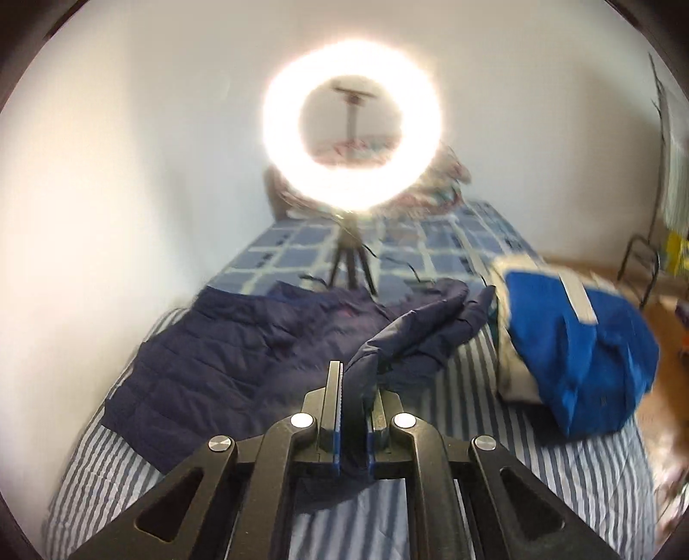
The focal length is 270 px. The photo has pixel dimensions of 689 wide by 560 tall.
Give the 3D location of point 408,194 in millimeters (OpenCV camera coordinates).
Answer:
(225, -369, 918)

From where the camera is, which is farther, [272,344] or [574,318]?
[272,344]

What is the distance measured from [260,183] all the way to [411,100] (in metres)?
0.70

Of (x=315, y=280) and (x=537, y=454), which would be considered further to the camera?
(x=315, y=280)

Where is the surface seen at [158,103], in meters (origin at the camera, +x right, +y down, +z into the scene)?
(-0.424, -0.433, 0.369)

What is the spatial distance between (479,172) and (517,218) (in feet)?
1.15

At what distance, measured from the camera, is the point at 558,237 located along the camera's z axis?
123.3 centimetres

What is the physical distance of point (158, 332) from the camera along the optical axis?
490 mm

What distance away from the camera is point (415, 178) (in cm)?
39.1

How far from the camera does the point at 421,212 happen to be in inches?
37.10

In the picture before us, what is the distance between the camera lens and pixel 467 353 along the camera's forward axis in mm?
402

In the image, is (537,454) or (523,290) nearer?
(537,454)

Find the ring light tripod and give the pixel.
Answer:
(351, 262)

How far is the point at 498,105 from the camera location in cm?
95.4

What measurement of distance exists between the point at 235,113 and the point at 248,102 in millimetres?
93

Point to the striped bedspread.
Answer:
(107, 465)

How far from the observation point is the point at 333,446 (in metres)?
0.07

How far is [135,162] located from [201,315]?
0.36 meters

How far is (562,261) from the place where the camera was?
1263 millimetres

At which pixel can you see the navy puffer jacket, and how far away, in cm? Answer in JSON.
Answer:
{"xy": [224, 357], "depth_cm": 39.3}
